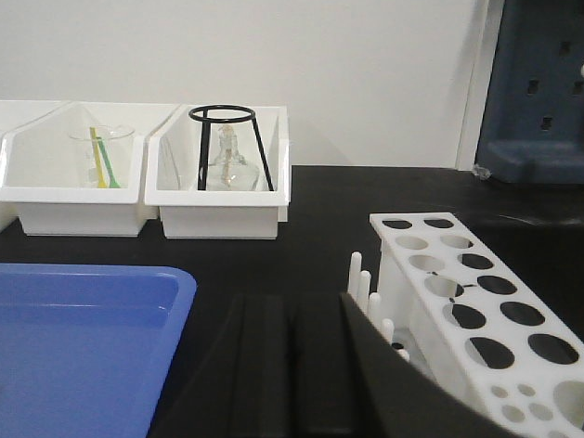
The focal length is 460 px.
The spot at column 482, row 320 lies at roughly 26.3 cm from the camera.
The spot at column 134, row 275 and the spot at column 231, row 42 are 44.0 cm apart.
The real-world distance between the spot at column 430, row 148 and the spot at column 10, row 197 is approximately 61.8 cm.
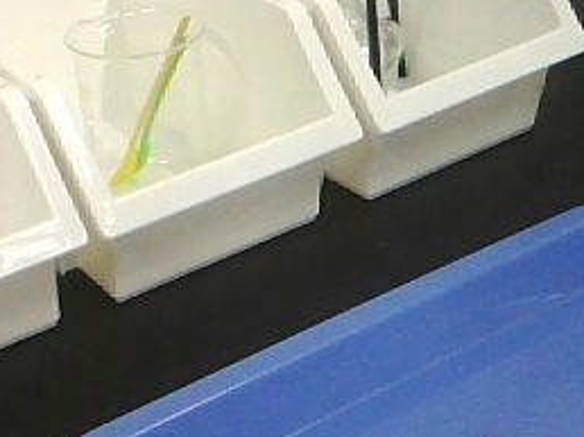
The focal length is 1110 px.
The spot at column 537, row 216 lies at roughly 62.0 cm from the camera.
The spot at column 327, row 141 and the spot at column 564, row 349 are 15.4 cm apart.
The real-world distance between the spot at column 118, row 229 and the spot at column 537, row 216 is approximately 23.7 cm.
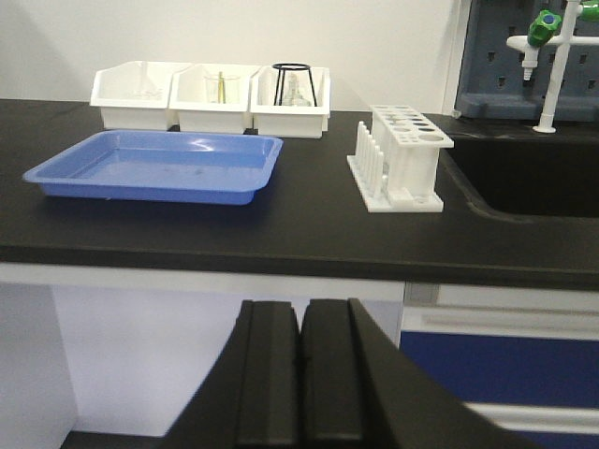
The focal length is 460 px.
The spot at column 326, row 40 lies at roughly 113.3 cm from the camera.
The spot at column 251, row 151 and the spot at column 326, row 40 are 46.0 cm apart.
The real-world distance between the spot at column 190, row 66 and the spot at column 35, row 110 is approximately 40.1 cm.
